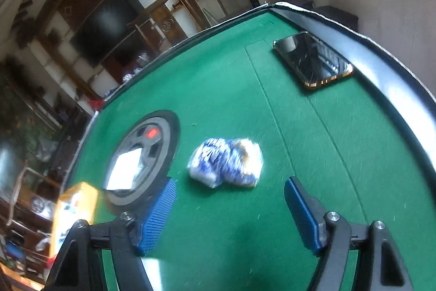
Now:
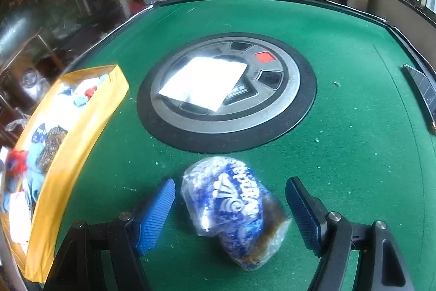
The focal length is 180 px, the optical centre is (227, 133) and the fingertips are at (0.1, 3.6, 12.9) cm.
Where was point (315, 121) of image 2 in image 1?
[177, 166]
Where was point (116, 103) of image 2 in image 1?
[94, 202]
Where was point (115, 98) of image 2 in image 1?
[92, 199]
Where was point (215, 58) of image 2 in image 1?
[129, 150]
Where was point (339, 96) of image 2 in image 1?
[195, 134]
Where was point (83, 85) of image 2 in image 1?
[74, 199]
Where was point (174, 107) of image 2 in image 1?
[116, 194]
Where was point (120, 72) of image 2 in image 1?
[86, 185]
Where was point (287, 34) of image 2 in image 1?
[172, 95]
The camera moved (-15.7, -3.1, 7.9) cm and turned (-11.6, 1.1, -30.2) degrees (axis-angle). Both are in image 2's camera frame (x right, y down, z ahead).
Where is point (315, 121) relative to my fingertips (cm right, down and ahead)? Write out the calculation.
In image 1: (177, 166)
Lens distortion: too large to triangulate
Estimated depth ≈ 15.6 cm
Right of the camera ≈ 8.3 cm
Down from the camera ≈ -1.1 cm
Offset = (right, down, depth) − fingertips = (8.3, -1.1, 15.6) − (0.1, 3.6, 12.9) = (8.2, -4.7, 2.7) cm
Between the fingers? no
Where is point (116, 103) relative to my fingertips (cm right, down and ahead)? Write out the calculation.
In image 1: (94, 202)
Lens distortion: too large to triangulate
Estimated depth ≈ 20.0 cm
Right of the camera ≈ -14.6 cm
Down from the camera ≈ -3.9 cm
Offset = (right, down, depth) − fingertips = (-14.6, -3.9, 20.0) − (0.1, 3.6, 12.9) = (-14.7, -7.5, 7.1) cm
Between the fingers? no
